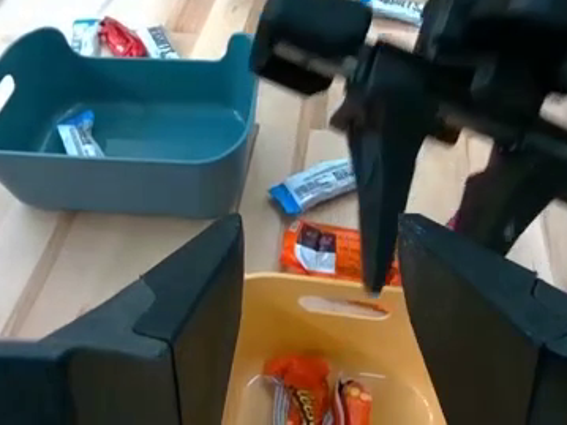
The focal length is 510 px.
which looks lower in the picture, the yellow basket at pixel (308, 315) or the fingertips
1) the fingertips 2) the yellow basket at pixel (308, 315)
2
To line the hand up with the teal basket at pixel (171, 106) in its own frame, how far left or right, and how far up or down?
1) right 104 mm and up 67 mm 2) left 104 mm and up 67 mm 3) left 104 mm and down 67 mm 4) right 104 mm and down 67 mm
3
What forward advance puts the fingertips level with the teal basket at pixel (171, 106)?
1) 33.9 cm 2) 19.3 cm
1
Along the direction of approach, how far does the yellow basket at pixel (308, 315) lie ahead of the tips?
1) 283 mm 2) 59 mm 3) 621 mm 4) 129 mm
4
